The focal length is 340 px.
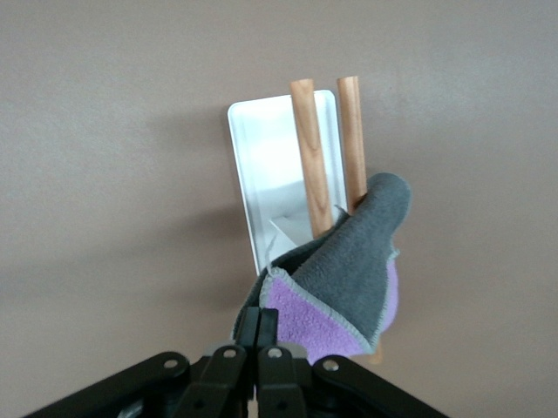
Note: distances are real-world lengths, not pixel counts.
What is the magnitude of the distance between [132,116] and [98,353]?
24.0cm

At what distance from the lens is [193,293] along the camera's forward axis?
1.150 ft

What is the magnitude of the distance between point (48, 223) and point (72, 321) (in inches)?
3.95

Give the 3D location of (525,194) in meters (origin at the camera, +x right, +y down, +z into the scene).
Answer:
(0.307, -0.023, 0.422)

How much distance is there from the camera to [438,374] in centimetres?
45.4

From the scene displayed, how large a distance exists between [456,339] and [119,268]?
42.6 centimetres

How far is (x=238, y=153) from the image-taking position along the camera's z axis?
0.328 meters

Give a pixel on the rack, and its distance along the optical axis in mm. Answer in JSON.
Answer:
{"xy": [270, 165], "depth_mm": 336}

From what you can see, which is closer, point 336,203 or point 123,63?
point 123,63

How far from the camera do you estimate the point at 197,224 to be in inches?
13.22

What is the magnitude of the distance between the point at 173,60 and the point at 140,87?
37mm

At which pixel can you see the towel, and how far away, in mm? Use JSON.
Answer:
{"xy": [348, 274], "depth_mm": 200}

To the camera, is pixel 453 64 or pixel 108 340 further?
pixel 453 64

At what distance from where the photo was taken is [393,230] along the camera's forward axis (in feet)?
0.851

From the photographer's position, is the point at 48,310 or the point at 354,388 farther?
the point at 48,310

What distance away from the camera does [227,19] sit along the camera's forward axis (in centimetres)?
30.1

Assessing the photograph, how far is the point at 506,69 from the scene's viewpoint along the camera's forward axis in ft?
1.238

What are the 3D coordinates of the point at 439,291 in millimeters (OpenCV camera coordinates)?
(200, 99, 424)

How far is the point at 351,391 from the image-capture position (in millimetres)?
97
